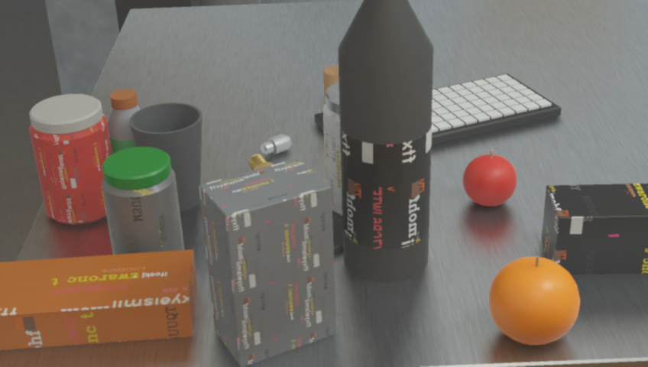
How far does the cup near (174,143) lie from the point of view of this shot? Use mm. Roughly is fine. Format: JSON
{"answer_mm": 1046}
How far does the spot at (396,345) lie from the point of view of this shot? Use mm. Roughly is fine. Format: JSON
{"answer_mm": 880}
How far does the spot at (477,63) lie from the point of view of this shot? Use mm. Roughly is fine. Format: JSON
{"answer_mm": 1456}
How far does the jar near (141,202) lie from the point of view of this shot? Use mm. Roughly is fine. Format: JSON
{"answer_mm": 947}
